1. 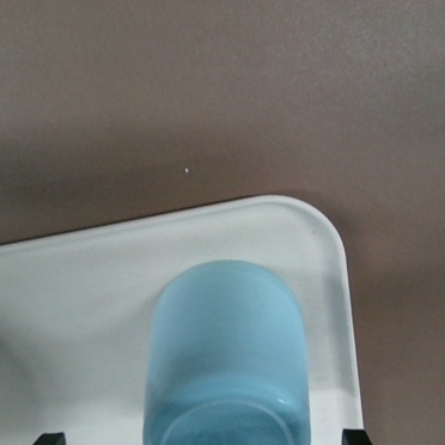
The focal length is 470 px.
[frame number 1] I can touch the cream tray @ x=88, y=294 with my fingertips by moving 61 millimetres left, 42 millimetres up and 64 millimetres forward.
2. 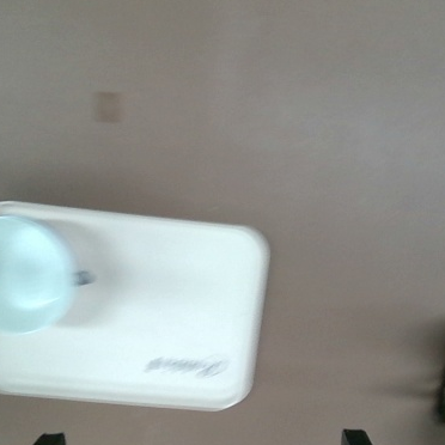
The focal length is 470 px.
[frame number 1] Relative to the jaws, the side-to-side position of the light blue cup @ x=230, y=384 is 9 millimetres right.
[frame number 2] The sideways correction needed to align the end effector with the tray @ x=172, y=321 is 64 millimetres left.
